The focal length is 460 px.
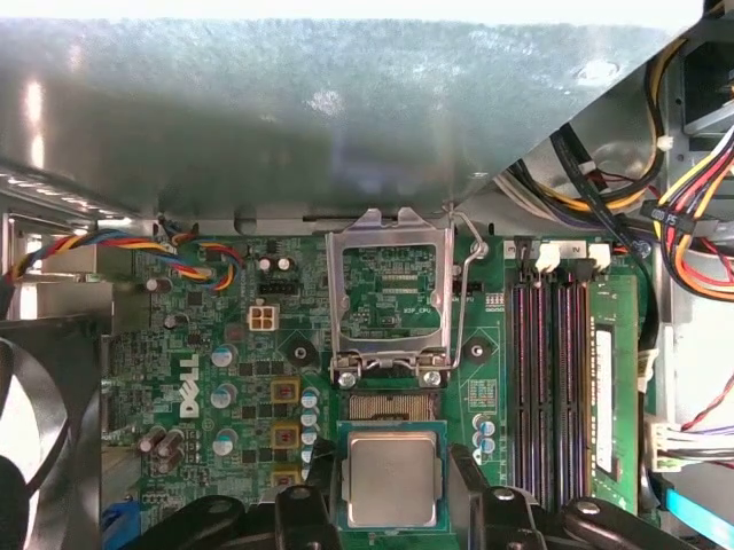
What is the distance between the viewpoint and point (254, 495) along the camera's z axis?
0.19 m

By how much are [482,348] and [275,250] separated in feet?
0.32

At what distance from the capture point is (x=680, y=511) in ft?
0.56

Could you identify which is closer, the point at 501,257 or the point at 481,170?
the point at 481,170

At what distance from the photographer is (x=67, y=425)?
5.15 inches

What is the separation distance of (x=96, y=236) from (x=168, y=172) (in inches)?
0.98

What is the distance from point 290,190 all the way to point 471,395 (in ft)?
0.38

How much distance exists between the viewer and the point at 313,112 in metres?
0.08

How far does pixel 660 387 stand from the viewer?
206 mm

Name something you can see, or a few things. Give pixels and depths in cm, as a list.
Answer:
- fan (34,424): 12.5 cm
- metal case wall (288,103): 7.8 cm
- green motherboard (207,343): 19.1 cm
- open socket (388,407): 19.2 cm
- cpu (392,479): 15.2 cm

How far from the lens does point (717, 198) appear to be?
0.21 metres

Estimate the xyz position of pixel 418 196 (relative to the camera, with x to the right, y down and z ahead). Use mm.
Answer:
(18, -29, 158)

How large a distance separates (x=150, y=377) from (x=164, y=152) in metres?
0.12

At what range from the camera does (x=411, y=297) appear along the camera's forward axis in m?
0.20

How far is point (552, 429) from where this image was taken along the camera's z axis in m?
0.20

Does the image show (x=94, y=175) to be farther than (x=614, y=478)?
No

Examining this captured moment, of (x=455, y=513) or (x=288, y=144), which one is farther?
(x=455, y=513)

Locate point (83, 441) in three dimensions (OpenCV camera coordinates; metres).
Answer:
(-0.087, 0.049, 0.136)
